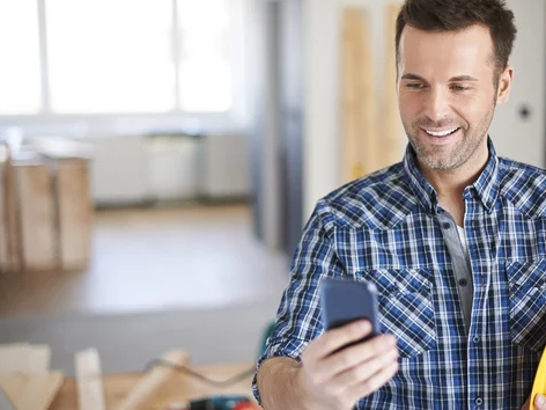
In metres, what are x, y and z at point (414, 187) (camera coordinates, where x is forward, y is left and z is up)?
(1.55, -0.26, 0.03)

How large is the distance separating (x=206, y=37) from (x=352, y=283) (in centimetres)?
873

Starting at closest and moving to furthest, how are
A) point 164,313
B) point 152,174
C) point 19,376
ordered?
1. point 19,376
2. point 164,313
3. point 152,174

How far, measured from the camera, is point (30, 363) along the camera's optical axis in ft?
8.61

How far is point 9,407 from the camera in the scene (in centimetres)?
229

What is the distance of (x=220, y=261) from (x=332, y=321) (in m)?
5.61

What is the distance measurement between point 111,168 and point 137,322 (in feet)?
13.5

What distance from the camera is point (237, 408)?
219cm

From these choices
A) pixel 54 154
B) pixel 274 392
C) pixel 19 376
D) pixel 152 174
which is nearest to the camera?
pixel 274 392

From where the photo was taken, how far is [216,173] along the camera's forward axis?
9.21m

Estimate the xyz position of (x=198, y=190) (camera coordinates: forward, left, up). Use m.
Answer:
(9.29, 0.80, 0.16)

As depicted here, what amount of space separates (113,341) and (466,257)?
3.59 metres

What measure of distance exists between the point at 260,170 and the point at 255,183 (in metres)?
0.32

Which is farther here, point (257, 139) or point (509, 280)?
point (257, 139)

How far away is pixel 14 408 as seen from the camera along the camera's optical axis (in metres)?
2.27

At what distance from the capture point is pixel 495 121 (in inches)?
207

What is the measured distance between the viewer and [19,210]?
6.57 meters

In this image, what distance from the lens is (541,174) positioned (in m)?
1.59

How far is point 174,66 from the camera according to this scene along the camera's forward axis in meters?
9.44

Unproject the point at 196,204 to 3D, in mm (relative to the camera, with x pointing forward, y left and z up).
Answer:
(9343, 834, 6)

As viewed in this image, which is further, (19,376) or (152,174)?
(152,174)

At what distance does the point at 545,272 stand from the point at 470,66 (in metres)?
0.39

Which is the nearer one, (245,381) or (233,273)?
(245,381)
